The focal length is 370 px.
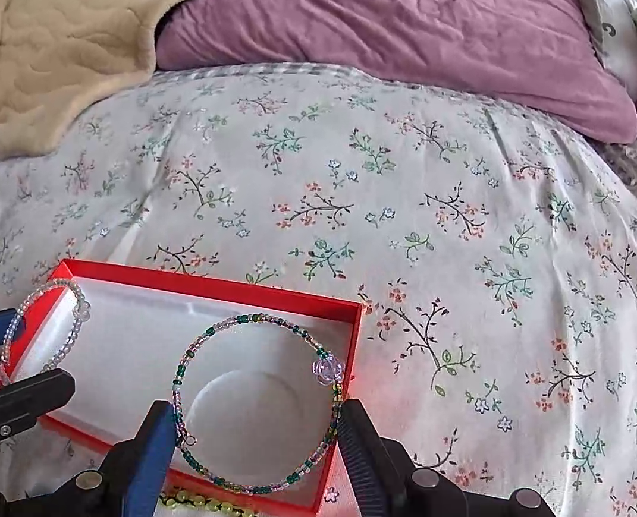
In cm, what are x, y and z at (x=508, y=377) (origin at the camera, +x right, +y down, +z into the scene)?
(11.6, 6.5, 19.0)

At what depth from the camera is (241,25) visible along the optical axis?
48.1cm

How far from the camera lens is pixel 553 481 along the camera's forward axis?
14.1 cm

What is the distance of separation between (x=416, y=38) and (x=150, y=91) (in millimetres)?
374

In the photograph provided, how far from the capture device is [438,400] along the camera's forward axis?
0.18 meters

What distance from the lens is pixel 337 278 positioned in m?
0.24

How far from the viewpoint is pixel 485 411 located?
0.18m

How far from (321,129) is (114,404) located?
0.28 meters

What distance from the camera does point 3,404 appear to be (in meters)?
0.09

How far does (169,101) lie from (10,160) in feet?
0.89

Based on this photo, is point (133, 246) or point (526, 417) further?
point (133, 246)

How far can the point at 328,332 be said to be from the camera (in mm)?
169

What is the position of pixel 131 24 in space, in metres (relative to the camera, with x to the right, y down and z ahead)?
(-0.267, -0.386, 0.435)

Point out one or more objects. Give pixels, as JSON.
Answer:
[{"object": "multicolour bead bracelet", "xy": [259, 399]}]

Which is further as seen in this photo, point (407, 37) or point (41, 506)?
point (407, 37)

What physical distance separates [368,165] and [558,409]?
235 millimetres

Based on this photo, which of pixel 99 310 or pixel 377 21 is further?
pixel 377 21

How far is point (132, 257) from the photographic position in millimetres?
256
